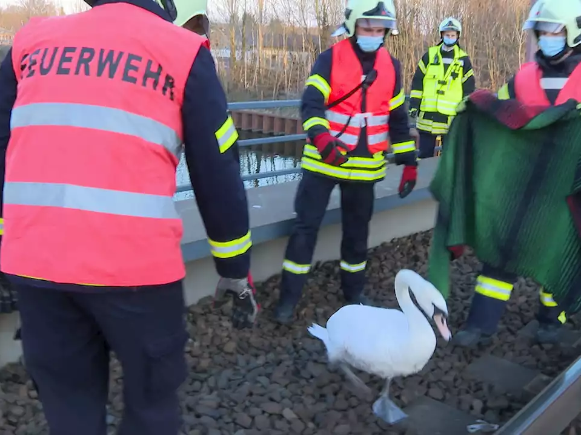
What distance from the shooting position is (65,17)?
1.75 m

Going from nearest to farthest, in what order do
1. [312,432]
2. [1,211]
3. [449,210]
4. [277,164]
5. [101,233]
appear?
[101,233] < [1,211] < [312,432] < [449,210] < [277,164]

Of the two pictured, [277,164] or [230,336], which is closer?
[230,336]

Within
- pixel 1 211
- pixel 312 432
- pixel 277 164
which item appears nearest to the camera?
pixel 1 211

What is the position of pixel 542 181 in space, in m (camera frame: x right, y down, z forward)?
(1.43, -0.21, 3.32)

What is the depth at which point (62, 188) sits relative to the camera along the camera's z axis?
5.35 feet

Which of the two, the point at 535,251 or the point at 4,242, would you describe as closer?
the point at 4,242

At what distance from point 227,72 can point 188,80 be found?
18757mm

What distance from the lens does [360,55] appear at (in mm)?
3720

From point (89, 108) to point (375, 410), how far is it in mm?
2172

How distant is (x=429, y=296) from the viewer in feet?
9.64

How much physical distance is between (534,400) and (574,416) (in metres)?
0.40

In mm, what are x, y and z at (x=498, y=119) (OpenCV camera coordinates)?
(1178, -557, 3336)

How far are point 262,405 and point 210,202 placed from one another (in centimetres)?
163

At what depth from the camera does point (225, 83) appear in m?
19.7

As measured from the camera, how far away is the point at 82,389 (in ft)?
6.31

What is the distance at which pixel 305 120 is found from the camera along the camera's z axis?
363 centimetres

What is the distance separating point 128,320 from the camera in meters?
1.75

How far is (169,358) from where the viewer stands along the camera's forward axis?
1832mm

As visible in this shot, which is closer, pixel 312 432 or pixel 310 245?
pixel 312 432

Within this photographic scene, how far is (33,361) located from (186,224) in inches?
90.2

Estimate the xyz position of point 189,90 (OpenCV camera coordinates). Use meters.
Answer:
(-0.29, -0.36, 1.72)

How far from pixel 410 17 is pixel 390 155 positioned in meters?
11.1
